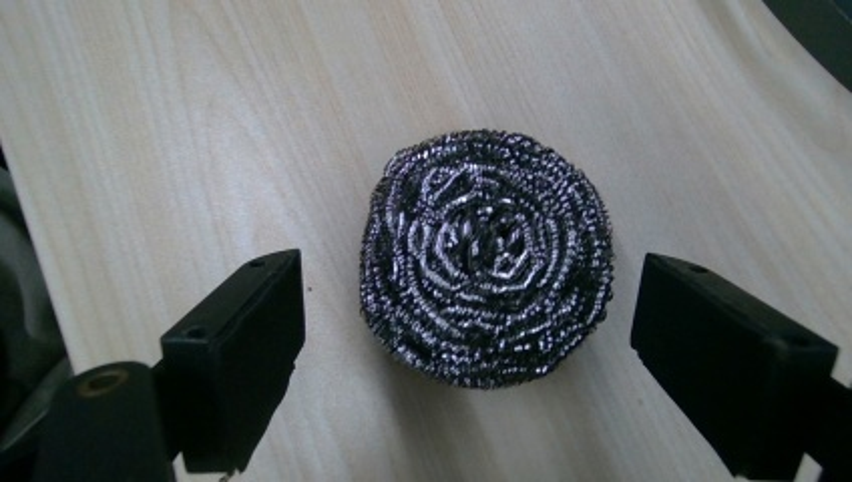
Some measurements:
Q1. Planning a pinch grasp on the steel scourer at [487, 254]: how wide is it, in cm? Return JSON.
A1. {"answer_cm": 5.4}

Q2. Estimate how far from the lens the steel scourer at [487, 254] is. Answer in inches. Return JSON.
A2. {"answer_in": 3.6}

